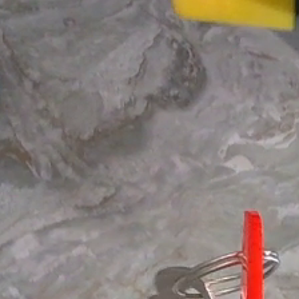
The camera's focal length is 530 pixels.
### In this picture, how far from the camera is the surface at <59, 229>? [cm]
44.4 centimetres.

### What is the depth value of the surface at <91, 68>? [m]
0.554 metres.

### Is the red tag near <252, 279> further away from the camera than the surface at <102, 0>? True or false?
False.

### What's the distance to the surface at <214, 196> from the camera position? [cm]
51.4 centimetres.

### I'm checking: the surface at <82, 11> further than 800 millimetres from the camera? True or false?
False.

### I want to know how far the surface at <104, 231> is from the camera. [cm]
45.6 centimetres.

